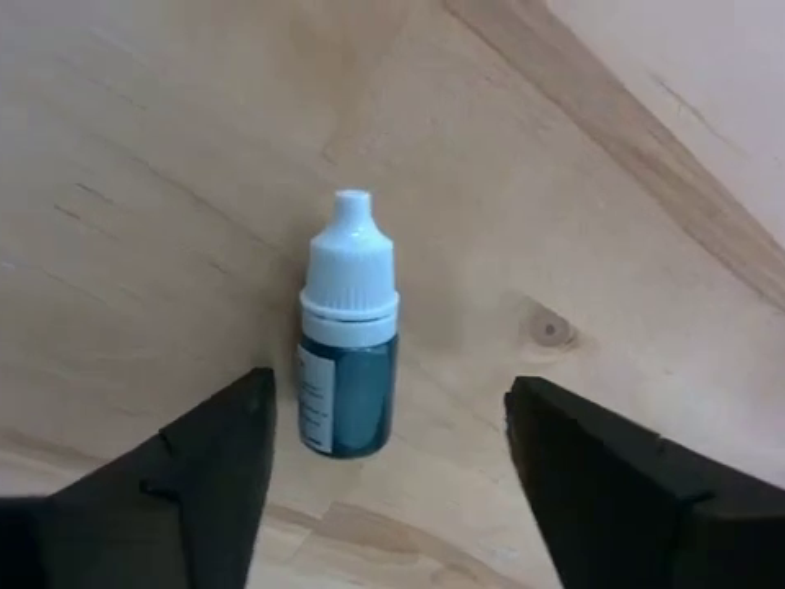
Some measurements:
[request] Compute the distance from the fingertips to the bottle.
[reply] 1 inch.
